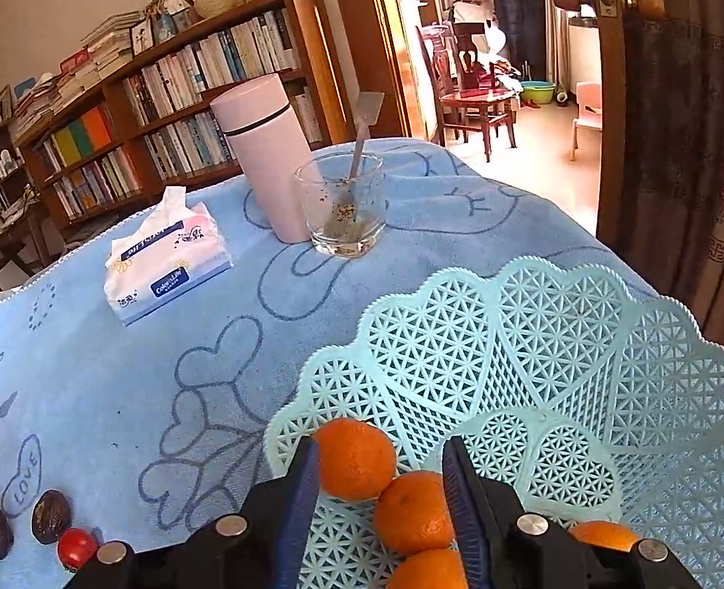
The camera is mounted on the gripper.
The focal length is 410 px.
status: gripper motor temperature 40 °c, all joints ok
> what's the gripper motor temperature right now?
40 °c
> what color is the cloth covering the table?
the cloth is blue with darker blue line drawings on it.
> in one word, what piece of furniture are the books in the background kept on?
bookshelf
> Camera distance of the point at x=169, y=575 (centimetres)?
5.9
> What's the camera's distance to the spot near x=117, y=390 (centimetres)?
28.6
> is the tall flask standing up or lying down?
it's standing upright.
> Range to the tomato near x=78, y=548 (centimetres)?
16.5
